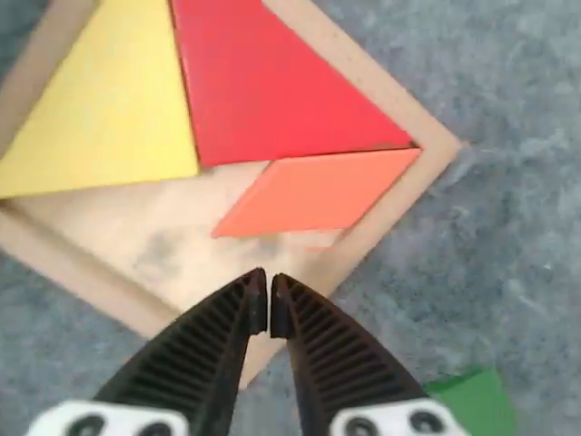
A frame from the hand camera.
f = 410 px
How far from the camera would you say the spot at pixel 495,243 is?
About 16.5 cm.
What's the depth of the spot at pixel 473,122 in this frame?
About 15.1 cm.
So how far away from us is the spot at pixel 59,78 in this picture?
About 13.3 cm.
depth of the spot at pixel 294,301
About 11.7 cm.
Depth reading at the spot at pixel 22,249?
About 14.8 cm.
